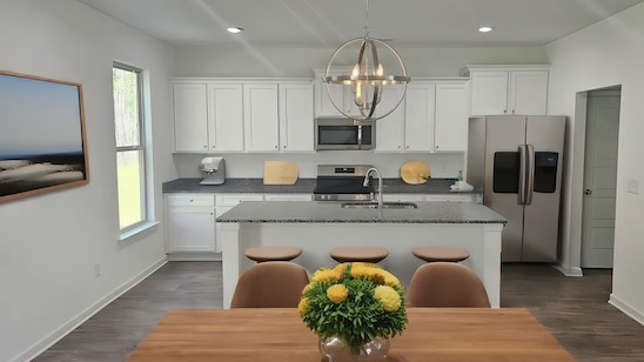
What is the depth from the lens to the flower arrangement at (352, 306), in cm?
117.4
